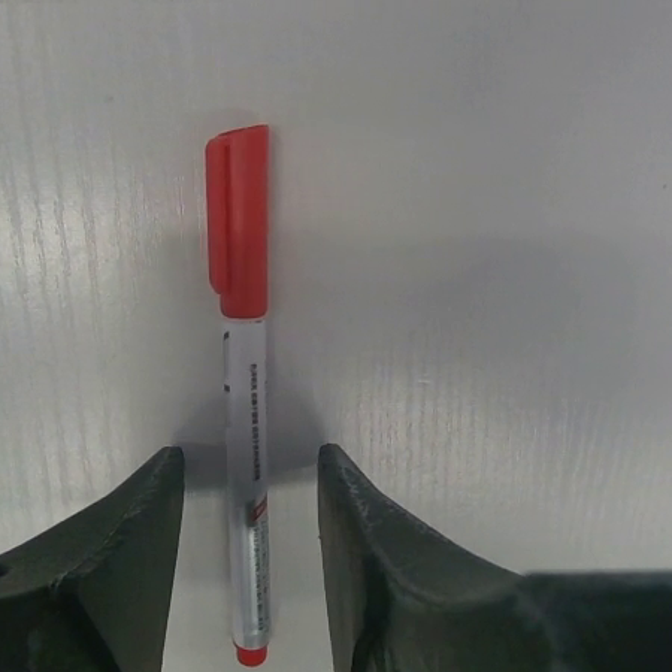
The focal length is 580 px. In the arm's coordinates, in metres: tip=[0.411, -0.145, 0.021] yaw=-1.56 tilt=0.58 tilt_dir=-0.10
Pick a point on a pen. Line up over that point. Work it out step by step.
Pen: pixel (245, 429)
Spot straight below the gripper: (250, 456)
Gap right in the picture ≈ -0.002 m
Gap up in the picture ≈ 0.008 m
Picture right, in the arm's axes = (cos(yaw), sin(yaw)) = (cos(-1.56), sin(-1.56)) = (0.011, -1.000)
Picture up, in the arm's axes = (-sin(yaw), cos(yaw)) = (1.000, 0.011)
Move = gap right × picture right + gap up × picture up = -0.002 × (0.011, -1.000) + 0.008 × (1.000, 0.011) = (0.008, 0.002) m
Goal = tip + move = (0.411, -0.145) + (0.008, 0.002) = (0.419, -0.143) m
Distance to move = √(0.008² + 0.002²) = 0.008 m
Lined up already (within 0.02 m)? 0.008 < 0.02, so yes
